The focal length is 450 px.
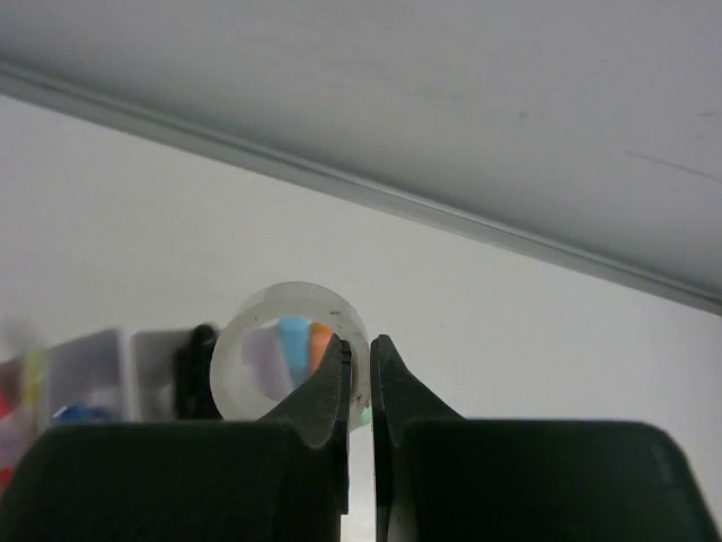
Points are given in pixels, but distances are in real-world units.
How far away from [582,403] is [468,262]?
20.5 cm

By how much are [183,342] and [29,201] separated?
0.262 m

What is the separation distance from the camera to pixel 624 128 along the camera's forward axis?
478mm

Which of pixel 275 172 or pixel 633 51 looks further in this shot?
pixel 275 172

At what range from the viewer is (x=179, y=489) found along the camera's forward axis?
31 mm

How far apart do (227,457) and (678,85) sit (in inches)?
21.42

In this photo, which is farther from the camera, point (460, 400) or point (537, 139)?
point (537, 139)

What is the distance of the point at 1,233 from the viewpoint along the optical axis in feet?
1.324

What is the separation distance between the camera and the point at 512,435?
0.109ft

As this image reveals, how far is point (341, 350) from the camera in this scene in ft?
0.407

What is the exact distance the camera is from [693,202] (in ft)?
1.811

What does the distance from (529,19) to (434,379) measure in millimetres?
354

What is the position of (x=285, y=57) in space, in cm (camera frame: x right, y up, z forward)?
(-8.5, 22.9, 46.6)

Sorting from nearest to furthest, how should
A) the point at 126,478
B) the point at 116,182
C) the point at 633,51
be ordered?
the point at 126,478 → the point at 633,51 → the point at 116,182

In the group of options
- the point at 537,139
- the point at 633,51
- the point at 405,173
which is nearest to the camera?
the point at 633,51

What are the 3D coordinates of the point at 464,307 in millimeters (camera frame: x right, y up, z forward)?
(112, -38, 511)

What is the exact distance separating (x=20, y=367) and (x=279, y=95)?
1.219 ft

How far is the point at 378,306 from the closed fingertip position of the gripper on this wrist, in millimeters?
332

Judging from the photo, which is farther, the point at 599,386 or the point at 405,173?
the point at 405,173

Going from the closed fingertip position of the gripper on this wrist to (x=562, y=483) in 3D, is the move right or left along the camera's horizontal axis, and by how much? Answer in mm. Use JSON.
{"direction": "right", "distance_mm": 16}

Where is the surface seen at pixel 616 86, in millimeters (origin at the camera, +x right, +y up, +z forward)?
(250, 188, 439)

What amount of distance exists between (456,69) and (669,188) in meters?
0.310

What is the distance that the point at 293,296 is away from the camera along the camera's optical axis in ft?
0.436

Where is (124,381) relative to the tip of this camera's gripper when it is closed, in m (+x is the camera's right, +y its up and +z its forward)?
(-0.144, -0.041, 0.116)

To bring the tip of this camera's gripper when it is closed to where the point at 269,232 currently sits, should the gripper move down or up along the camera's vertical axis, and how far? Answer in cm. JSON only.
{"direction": "up", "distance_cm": 6.9}

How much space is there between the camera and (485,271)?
0.544 meters

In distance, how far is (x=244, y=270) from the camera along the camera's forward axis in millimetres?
455
